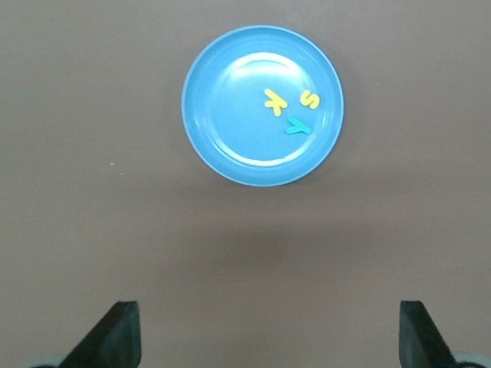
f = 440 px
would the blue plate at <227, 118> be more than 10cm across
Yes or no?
yes
